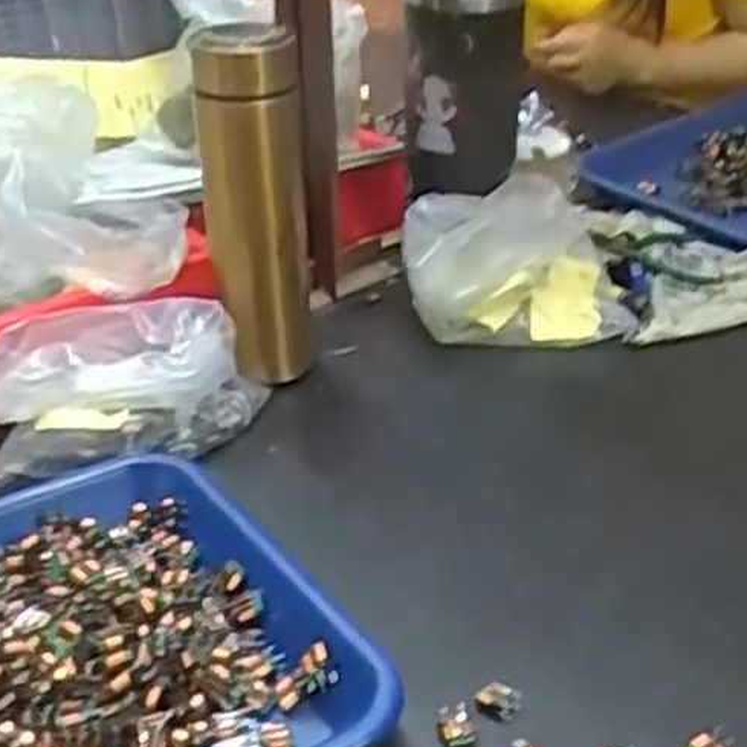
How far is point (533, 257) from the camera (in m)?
0.750
